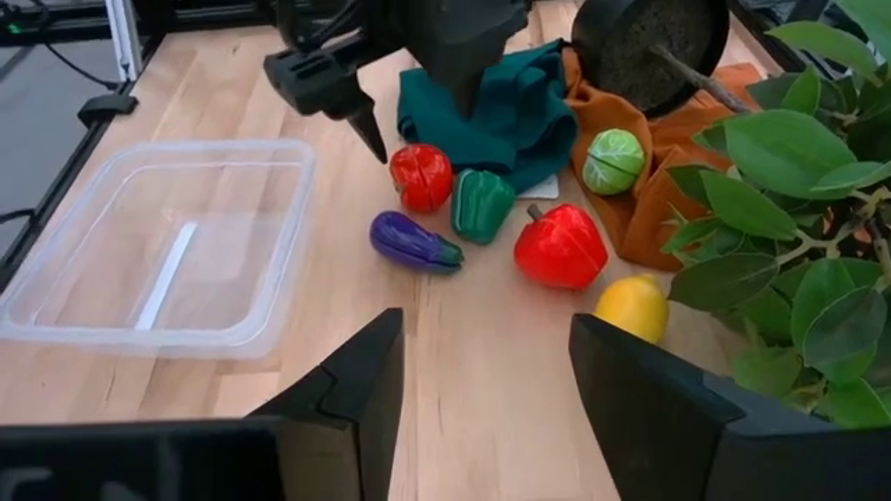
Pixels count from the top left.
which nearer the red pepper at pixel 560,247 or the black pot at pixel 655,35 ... the red pepper
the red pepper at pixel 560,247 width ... 6cm
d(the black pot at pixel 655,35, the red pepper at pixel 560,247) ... 24cm
